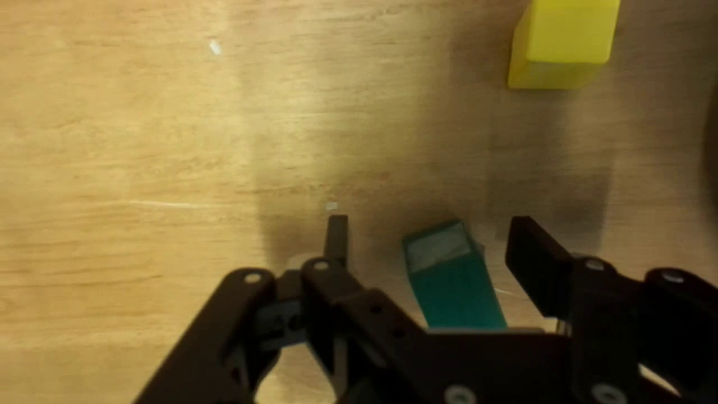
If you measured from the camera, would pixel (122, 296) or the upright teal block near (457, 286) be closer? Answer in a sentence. Depth-wise, of pixel (122, 296) and the upright teal block near (457, 286), the nearer is the upright teal block near (457, 286).
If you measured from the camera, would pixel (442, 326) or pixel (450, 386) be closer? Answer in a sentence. Depth-wise, of pixel (442, 326) and pixel (450, 386), the nearer is pixel (450, 386).
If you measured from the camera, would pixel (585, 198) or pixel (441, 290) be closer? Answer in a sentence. Depth-wise, of pixel (585, 198) and pixel (441, 290), the nearer is pixel (441, 290).
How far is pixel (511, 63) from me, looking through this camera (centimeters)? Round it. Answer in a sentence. Pixel (511, 63) is at a depth of 15 centimetres.
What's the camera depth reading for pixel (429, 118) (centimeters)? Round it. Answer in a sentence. The depth of pixel (429, 118) is 16 centimetres.
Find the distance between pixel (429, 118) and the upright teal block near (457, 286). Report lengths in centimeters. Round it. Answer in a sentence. The actual distance between pixel (429, 118) and the upright teal block near (457, 286) is close to 7 centimetres.
